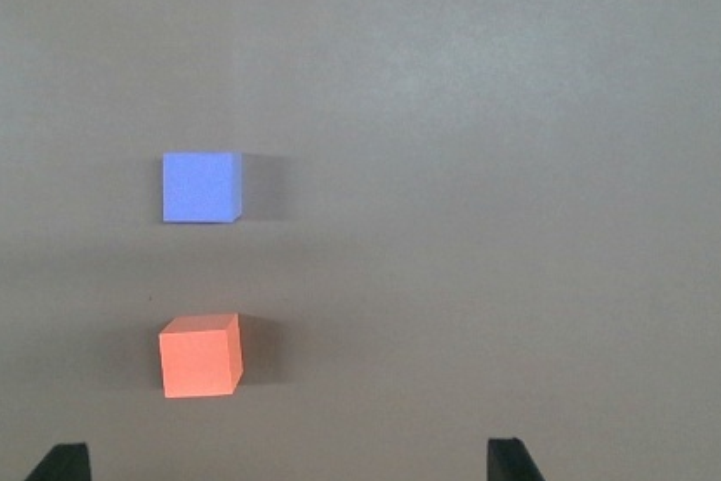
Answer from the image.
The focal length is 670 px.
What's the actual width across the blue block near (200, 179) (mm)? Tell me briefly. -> roughly 67 mm
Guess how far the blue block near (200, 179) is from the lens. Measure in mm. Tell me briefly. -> Roughly 588 mm from the viewpoint.
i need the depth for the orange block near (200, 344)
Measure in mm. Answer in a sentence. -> It's roughly 601 mm from the lens.
